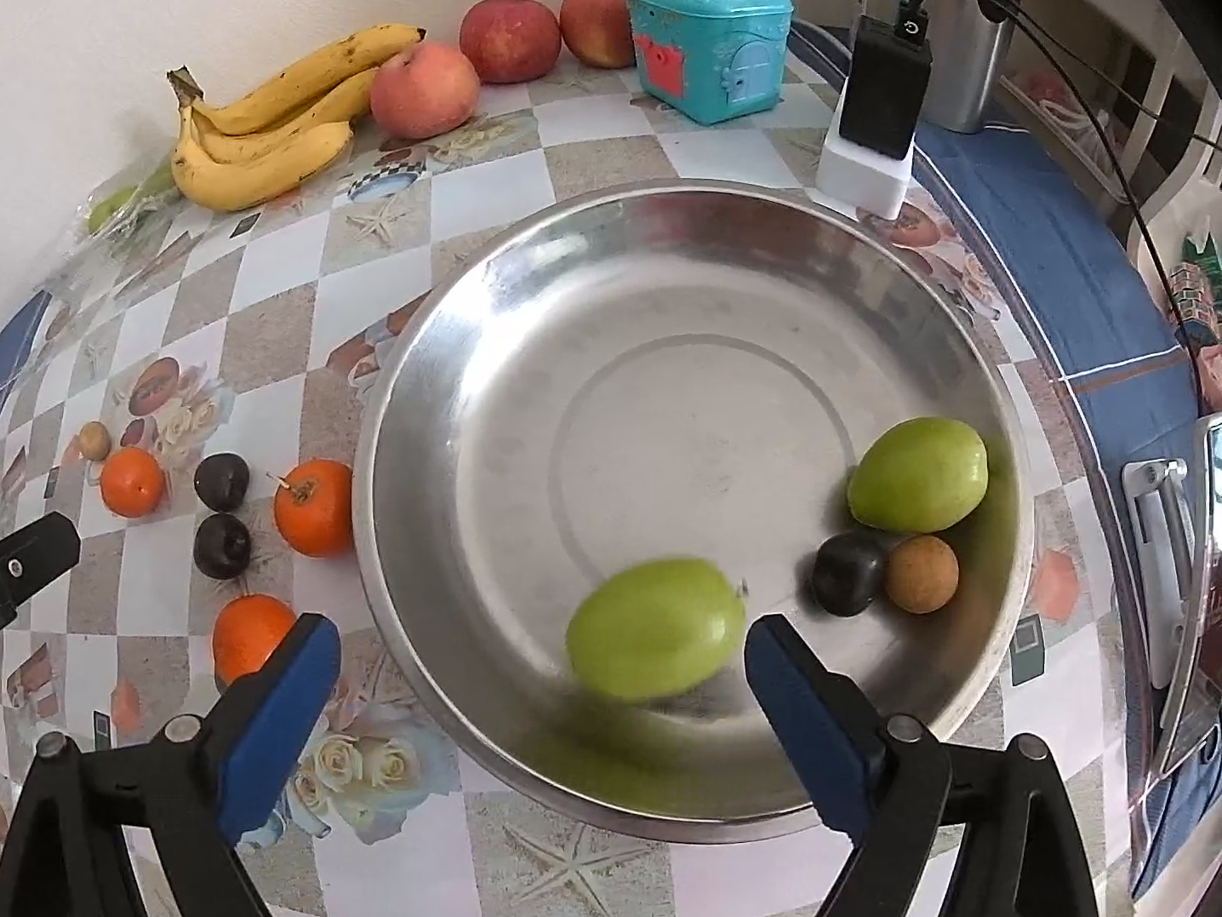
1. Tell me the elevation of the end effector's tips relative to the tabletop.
about 4.3 centimeters
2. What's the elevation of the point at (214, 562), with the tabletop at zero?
about 1.7 centimeters
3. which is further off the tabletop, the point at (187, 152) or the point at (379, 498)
the point at (187, 152)
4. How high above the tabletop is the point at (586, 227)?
about 2.6 centimeters
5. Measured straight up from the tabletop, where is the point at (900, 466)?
about 2.9 centimeters
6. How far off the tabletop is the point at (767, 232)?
about 2.1 centimeters
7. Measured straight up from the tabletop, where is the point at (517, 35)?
about 4.1 centimeters
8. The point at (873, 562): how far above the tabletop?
about 2.1 centimeters
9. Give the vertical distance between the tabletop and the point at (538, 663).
about 0.0 centimeters
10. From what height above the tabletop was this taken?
about 17.5 centimeters
